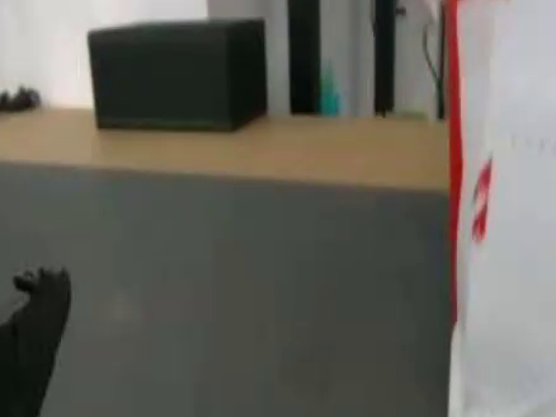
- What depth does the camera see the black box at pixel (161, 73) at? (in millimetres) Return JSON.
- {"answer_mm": 773}
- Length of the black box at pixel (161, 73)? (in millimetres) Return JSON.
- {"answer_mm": 230}
